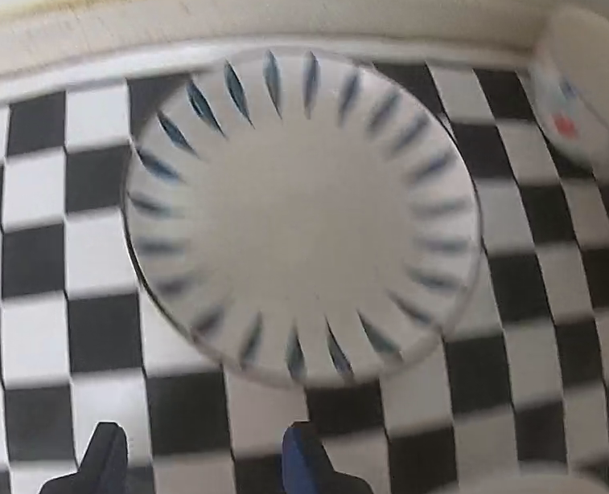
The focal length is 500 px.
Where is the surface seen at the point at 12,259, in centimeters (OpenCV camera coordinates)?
(-16.4, 0.4, 24.4)

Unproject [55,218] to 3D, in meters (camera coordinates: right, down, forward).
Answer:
(-0.140, -0.019, 0.255)

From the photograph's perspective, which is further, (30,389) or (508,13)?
(508,13)

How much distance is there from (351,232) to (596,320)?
0.188 m

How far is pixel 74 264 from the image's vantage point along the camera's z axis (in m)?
0.250

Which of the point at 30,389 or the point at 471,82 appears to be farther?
the point at 471,82

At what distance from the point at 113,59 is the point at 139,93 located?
0.122ft

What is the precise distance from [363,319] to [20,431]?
0.194 meters

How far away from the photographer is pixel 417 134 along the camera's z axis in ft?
0.935

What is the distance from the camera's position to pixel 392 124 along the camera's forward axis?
28.9cm

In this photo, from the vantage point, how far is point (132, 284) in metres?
0.252

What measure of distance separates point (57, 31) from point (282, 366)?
0.274 metres

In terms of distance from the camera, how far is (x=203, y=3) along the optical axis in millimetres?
315

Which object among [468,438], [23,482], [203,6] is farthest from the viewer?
[203,6]

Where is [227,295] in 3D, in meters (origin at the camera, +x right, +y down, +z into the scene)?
(-0.040, 0.025, 0.251)

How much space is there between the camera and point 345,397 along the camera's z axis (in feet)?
0.825

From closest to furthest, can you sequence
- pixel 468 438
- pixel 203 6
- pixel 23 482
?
pixel 23 482 < pixel 468 438 < pixel 203 6

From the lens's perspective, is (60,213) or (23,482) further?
(60,213)

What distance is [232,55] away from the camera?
305mm

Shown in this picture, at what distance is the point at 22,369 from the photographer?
227 millimetres

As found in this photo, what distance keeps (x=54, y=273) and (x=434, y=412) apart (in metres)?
0.225

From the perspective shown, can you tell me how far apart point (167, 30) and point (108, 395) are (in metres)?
0.239

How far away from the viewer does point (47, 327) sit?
0.779ft
